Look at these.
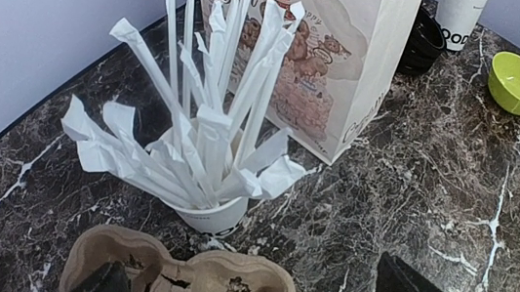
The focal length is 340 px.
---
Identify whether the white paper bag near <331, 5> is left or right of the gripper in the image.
For the white paper bag near <331, 5>, it's right.
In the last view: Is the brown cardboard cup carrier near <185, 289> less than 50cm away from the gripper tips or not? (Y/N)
Y
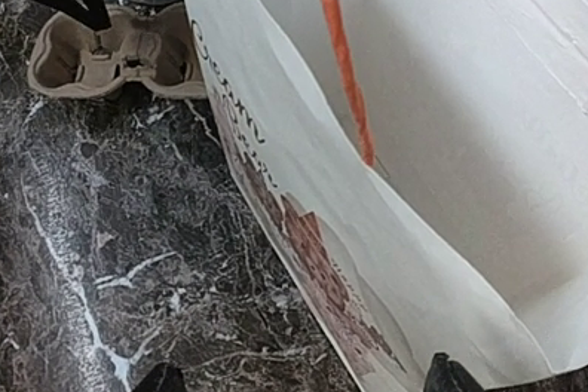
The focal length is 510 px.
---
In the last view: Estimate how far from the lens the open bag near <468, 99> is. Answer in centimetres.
Somewhere near 25.7cm.
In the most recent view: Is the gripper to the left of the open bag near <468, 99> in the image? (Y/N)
Y
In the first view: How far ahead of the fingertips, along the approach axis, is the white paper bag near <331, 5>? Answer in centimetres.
The white paper bag near <331, 5>: 19.2cm.
